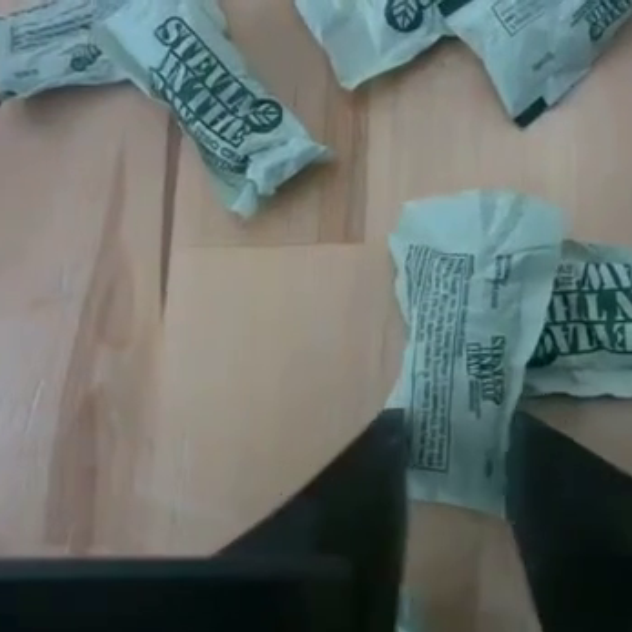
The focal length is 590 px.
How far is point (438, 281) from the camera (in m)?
0.10
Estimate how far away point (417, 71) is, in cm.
12.7
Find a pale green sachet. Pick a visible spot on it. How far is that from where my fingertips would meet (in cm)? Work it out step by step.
Where the fingertips would meet: at (458, 436), depth ≈ 11.0 cm
Pale green sachet: at (478, 237), depth ≈ 10.5 cm
Ahead = object depth - fingertip depth = 10.5 - 11.0 = -0.5 cm
Right of the fingertips ≈ 0.3 cm
Down from the fingertips ≈ -3.6 cm
Total distance = √(ahead² + right² + down²) = √((-0.5)² + 0.3² + (-3.6)²) = 3.6 cm
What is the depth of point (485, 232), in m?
0.10
